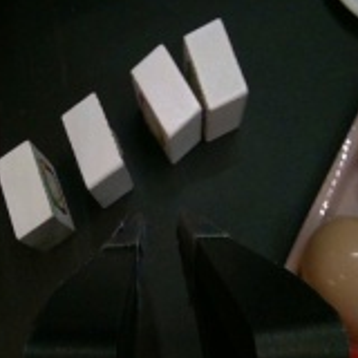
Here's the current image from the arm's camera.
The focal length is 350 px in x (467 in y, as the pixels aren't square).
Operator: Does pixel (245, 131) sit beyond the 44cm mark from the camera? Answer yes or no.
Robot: no
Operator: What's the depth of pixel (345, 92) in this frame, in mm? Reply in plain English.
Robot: The depth of pixel (345, 92) is 271mm.
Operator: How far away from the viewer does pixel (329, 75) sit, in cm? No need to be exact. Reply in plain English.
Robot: From the viewpoint of this photo, pixel (329, 75) is 27cm away.
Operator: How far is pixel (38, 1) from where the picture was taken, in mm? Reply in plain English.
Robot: The distance from the camera to pixel (38, 1) is 310mm.
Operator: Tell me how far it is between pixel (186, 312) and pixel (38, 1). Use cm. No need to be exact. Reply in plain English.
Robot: The estimated distance from pixel (38, 1) to pixel (186, 312) is 24cm.
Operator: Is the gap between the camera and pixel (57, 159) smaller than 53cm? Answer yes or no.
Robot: yes
